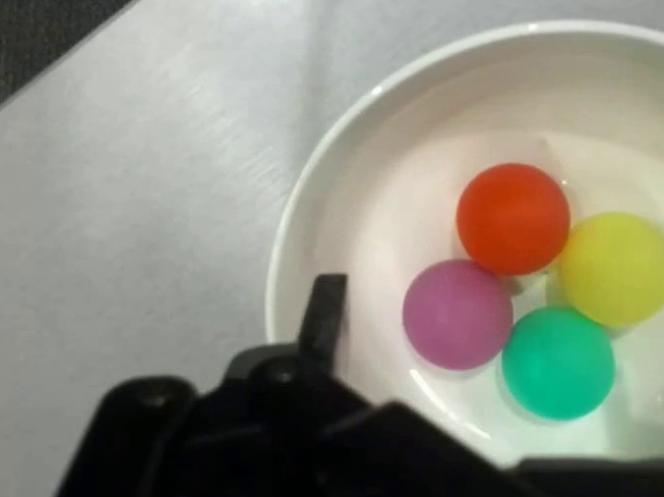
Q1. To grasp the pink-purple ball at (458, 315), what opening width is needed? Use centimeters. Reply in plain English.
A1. The pink-purple ball at (458, 315): about 3.8 centimeters.

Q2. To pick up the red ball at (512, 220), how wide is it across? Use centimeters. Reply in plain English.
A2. About 3.9 centimeters across.

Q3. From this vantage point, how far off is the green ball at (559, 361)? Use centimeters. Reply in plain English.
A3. 23.7 centimeters.

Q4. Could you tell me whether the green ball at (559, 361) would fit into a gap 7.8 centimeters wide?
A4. Yes

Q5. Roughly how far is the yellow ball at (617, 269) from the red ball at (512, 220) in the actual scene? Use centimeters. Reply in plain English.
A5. ~3.8 centimeters

